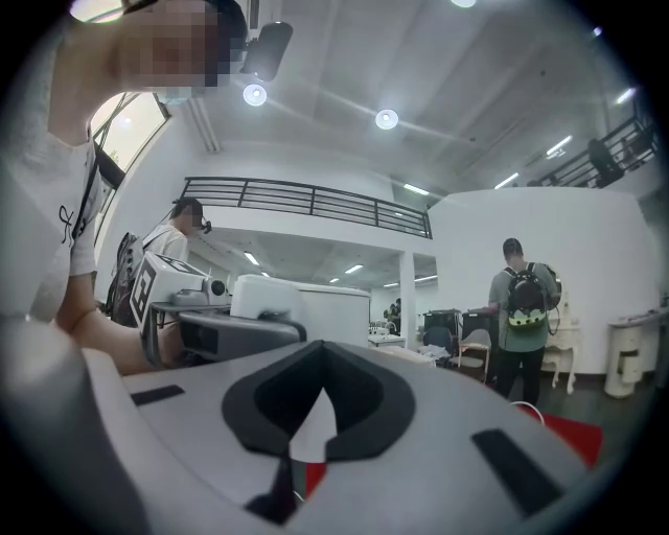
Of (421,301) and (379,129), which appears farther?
(421,301)

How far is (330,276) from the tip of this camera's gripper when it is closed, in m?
5.048

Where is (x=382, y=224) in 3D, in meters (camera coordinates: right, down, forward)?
(1.052, -0.902, 3.264)

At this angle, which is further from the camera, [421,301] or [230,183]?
[421,301]

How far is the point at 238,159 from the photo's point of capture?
285.4 centimetres

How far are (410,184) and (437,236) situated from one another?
1.865 meters

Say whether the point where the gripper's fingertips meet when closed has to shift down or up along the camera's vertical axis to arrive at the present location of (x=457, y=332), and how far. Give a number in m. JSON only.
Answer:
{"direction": "down", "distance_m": 1.008}

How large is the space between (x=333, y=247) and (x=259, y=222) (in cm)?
149.7

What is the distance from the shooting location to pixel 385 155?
11.242 feet

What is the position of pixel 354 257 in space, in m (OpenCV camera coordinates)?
(0.501, -0.194, 3.627)

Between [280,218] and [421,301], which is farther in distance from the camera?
[421,301]

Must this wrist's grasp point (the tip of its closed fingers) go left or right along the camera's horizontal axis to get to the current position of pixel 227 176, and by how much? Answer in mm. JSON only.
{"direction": "left", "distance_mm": 2241}

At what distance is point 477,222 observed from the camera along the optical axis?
221.8 cm

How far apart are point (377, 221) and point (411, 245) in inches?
34.39

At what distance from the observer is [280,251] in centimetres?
363.3

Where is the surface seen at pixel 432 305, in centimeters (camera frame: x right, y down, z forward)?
(267.1, 107.4, 379.7)

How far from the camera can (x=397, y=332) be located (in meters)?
3.270

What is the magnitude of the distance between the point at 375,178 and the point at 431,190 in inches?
79.55

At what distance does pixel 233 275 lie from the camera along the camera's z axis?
4863mm

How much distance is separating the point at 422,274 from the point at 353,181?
3163mm

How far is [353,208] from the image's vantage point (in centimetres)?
317.4

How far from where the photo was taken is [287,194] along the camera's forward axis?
9.597 ft

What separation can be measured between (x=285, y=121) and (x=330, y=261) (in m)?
3.470

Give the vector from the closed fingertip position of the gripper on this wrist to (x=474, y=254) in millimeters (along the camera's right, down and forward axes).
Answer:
(2525, -259, 2169)

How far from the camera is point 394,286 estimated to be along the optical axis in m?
5.063
